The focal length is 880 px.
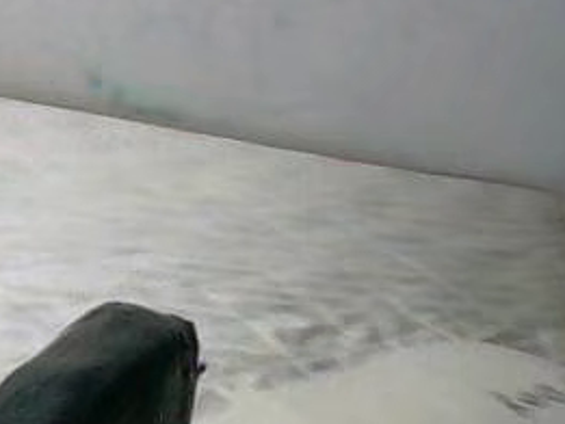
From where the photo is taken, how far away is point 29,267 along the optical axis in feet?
3.17

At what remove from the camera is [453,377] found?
0.55 m

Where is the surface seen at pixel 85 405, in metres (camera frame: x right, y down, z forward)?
(-0.016, 0.016, 0.075)

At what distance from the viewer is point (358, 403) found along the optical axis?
516 mm

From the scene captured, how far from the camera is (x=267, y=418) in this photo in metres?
0.51

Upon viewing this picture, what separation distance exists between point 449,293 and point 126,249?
1.201ft

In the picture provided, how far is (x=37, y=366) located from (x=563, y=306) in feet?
3.20

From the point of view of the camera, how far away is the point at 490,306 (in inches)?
38.40

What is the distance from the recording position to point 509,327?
93.0cm

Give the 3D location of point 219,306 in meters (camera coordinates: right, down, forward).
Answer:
(-0.062, 0.097, 0.925)

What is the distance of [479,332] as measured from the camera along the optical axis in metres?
0.91

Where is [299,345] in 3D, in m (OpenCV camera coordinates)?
(0.018, 0.130, 0.864)

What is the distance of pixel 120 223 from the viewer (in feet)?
3.59

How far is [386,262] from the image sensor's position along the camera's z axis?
105.6cm
